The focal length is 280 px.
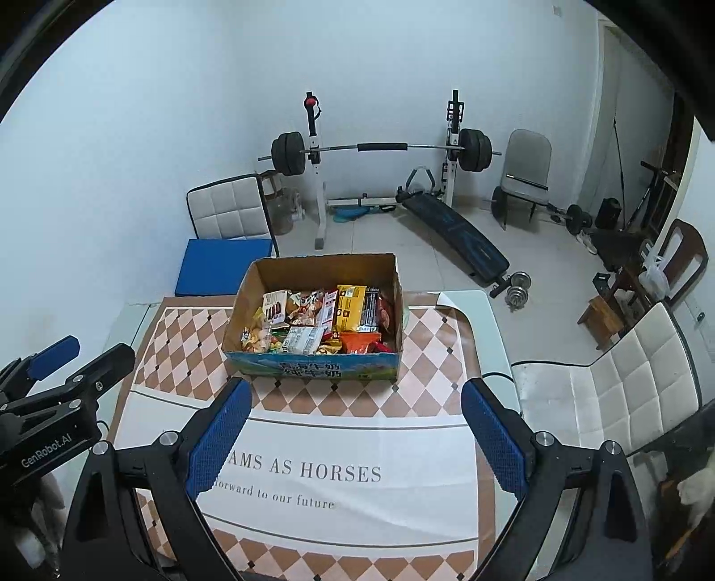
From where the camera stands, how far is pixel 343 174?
2073 millimetres

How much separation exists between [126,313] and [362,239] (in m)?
1.66

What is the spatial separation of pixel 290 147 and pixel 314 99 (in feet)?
1.22

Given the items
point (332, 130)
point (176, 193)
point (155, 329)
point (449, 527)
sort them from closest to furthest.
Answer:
point (449, 527) → point (155, 329) → point (176, 193) → point (332, 130)

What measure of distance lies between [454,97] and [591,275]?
1730 mm

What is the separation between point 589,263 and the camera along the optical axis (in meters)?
1.73

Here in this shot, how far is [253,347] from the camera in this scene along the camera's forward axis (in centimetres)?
52.1

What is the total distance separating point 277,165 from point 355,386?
1.63 metres

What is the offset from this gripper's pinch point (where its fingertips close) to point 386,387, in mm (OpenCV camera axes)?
(58, 128, 388)

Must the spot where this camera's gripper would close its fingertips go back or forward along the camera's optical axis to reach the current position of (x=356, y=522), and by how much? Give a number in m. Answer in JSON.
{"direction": "forward", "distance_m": 0.220}

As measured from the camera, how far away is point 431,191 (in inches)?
83.07

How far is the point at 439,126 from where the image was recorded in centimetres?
172.6

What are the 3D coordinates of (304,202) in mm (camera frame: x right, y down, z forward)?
(-459, -896, 2313)

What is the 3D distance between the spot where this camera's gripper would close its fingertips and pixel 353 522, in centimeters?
39.5

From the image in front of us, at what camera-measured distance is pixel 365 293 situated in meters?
0.61

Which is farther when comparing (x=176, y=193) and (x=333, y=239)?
(x=333, y=239)

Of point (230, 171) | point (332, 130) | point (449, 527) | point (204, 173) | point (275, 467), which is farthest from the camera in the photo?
point (332, 130)

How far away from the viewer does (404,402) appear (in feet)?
1.62

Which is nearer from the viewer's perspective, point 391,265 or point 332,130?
point 391,265

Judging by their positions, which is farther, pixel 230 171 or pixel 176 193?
pixel 230 171

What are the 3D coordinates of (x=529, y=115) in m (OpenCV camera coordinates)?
(1.408, -1.516, 1.510)

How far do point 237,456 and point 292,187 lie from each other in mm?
2200

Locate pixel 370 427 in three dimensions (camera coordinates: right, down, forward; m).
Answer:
(0.027, 0.226, 0.466)

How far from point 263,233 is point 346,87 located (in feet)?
4.30

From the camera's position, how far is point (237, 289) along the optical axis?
1067 millimetres

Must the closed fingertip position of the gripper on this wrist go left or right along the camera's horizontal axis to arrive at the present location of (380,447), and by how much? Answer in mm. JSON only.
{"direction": "right", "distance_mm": 43}

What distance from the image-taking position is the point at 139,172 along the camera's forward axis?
0.72 m
